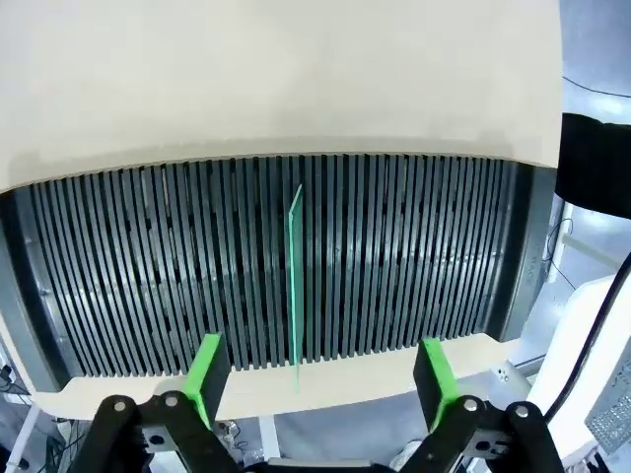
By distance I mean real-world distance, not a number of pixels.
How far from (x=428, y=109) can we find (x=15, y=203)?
1.095 feet

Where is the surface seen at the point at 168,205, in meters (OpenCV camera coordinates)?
(-0.103, -0.028, 0.230)

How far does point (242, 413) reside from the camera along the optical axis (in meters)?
0.334

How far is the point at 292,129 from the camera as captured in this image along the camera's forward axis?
249 mm

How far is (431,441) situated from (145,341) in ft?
0.834

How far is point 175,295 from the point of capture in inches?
9.85

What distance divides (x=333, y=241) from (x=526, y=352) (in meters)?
2.082

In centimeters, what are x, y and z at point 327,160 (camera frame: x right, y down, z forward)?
(0.9, -6.0, 24.0)

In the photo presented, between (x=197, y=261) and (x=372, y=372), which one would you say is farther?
(x=372, y=372)

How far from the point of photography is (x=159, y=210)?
0.226 metres

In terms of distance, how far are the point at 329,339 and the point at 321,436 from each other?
5.581ft

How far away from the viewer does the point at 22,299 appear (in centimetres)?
20.1

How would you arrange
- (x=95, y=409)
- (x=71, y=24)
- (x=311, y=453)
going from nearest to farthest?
(x=71, y=24), (x=95, y=409), (x=311, y=453)

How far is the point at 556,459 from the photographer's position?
0.204 ft

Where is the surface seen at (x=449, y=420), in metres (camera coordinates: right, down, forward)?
(0.037, 0.048, 0.083)

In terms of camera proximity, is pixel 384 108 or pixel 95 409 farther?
pixel 95 409

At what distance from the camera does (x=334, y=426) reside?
1698mm

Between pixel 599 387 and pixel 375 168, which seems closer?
pixel 375 168

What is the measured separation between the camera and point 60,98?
199 mm

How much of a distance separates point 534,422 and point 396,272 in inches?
8.33

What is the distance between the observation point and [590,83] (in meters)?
1.221

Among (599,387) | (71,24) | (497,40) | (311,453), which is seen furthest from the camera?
(311,453)

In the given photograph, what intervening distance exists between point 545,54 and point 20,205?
487 mm
